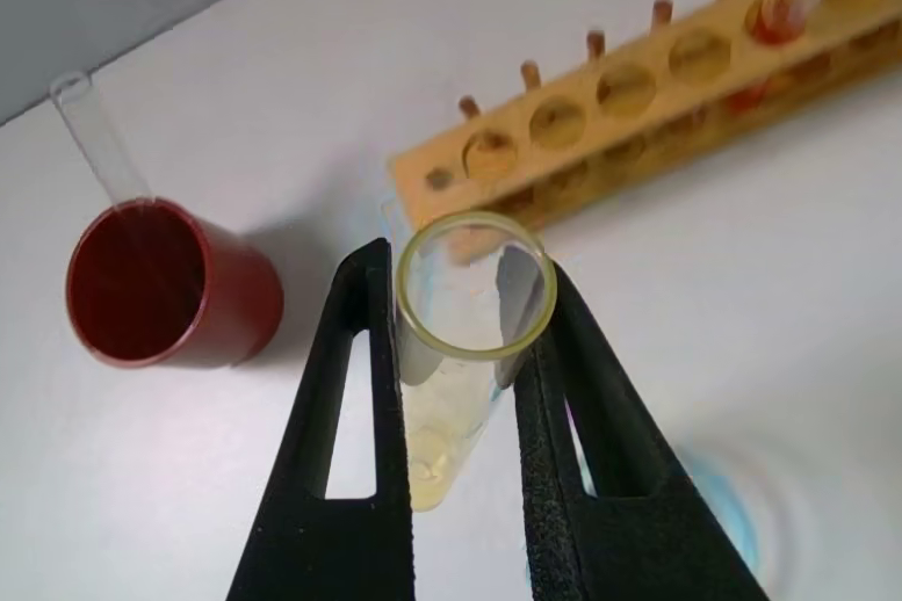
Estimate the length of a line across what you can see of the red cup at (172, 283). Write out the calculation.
Actual span ≈ 10.9 cm
Opposite edges: (66, 283), (279, 283)
Apparent span = 279 - 66 = 213 px
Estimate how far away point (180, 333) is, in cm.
42.8
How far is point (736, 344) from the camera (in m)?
0.355
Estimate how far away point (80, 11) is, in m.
0.443
